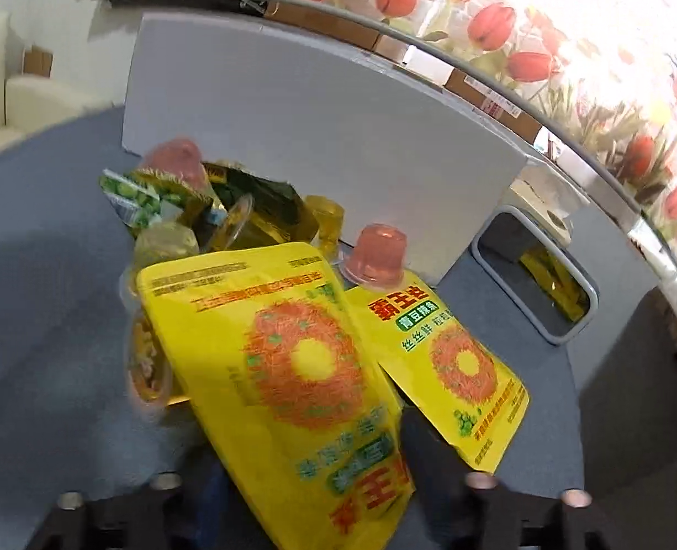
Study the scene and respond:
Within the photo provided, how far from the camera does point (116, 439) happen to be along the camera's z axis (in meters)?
0.094

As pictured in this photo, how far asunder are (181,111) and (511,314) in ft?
1.027

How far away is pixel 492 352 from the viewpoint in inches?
8.73

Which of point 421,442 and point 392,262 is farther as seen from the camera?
point 392,262

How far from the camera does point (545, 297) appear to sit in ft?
1.071

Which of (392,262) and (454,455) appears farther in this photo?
(392,262)

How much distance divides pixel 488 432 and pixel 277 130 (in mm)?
222

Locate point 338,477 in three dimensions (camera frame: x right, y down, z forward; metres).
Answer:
(0.001, 0.064, 0.094)

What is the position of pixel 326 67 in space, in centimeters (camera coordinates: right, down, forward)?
(-0.6, -12.8, 18.0)

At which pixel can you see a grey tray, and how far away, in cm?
(537, 284), 35.7 cm

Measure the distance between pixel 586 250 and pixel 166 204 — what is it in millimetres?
613

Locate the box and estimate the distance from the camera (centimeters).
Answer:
[316,112], 19.9 centimeters

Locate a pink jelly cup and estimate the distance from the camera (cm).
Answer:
[376, 256], 21.1 cm

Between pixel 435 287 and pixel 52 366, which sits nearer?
pixel 52 366

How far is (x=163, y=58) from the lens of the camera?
182 mm

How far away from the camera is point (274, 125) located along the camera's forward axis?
0.683 feet

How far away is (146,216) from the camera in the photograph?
156 mm

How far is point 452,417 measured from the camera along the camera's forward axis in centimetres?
15.2

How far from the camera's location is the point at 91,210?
0.171 m
